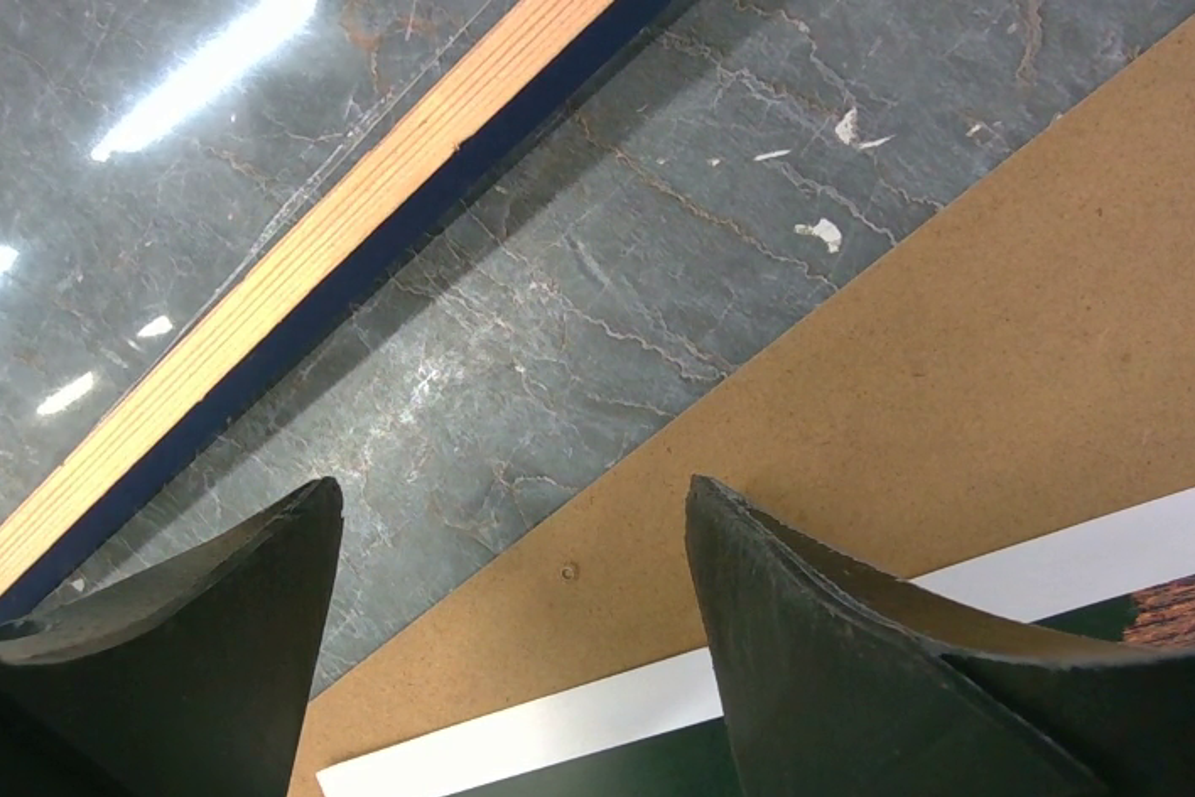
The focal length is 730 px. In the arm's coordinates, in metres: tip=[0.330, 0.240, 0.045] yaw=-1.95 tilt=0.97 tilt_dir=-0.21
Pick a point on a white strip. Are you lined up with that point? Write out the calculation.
White strip: pixel (1158, 541)
Where the gripper would land if it went straight down: (546, 484)
Offset right in the image: about 0.127 m
Offset up in the image: about -0.011 m
Image right, in the arm's axes = (cos(yaw), sin(yaw)) = (cos(-1.95), sin(-1.95)) = (-0.370, -0.929)
Image up, in the arm's axes = (-sin(yaw), cos(yaw)) = (0.929, -0.370)
Move = offset right * image right + offset up * image up = 0.127 * (-0.370, -0.929) + (-0.011) * (0.929, -0.370) = (-0.057, -0.114) m
New position = tip + move = (0.330, 0.240) + (-0.057, -0.114) = (0.273, 0.126) m
Length of the move = sqrt((-0.057)^2 + (-0.114)^2) = 0.127 m
Lined up (within 0.02 m)? 0.127 >= 0.02, so no
